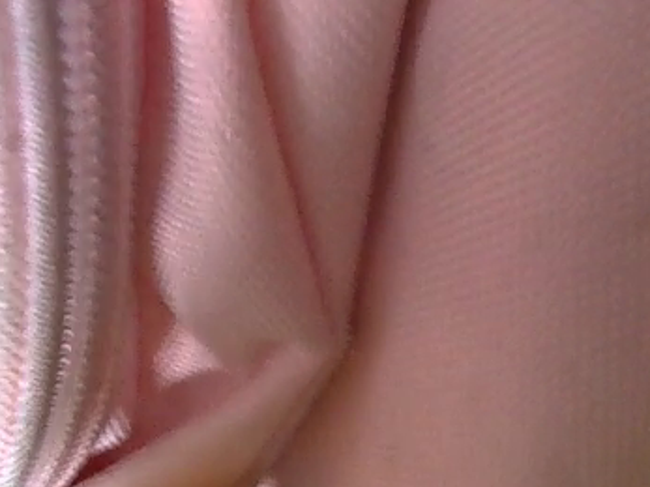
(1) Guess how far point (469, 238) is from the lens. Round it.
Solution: Approximately 6cm
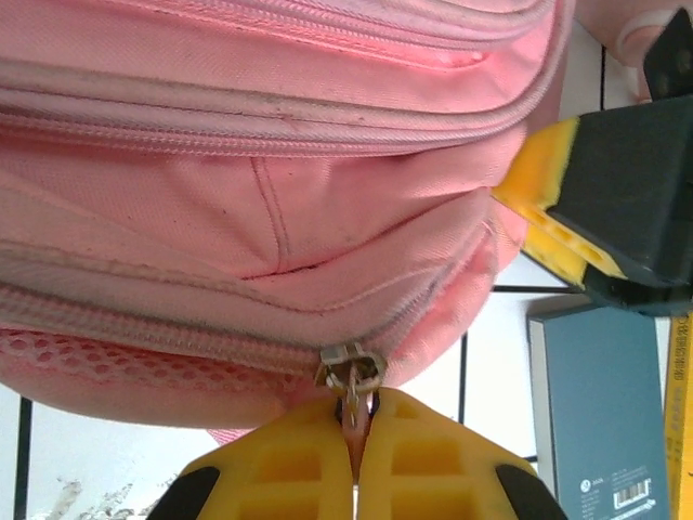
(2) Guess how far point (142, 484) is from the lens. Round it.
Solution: Approximately 18cm
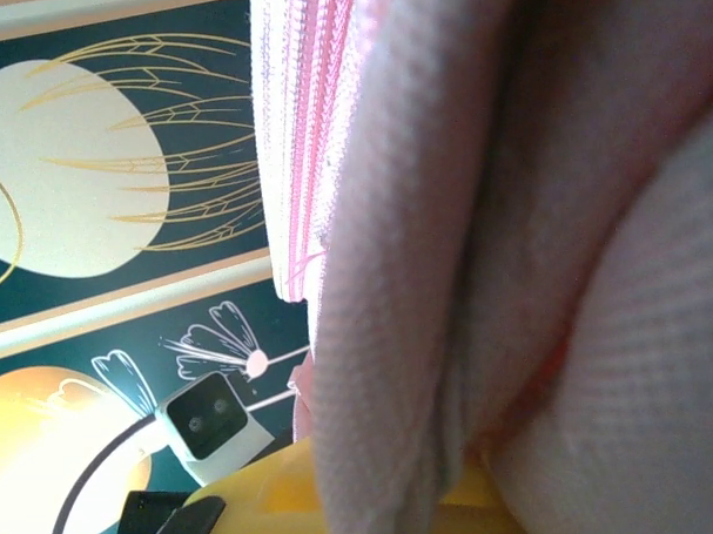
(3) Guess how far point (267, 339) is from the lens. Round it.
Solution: Approximately 65cm
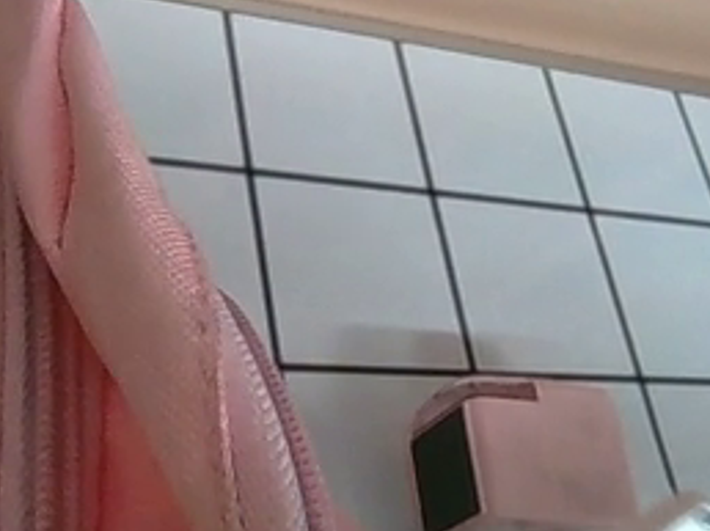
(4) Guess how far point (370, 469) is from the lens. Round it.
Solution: Approximately 46cm
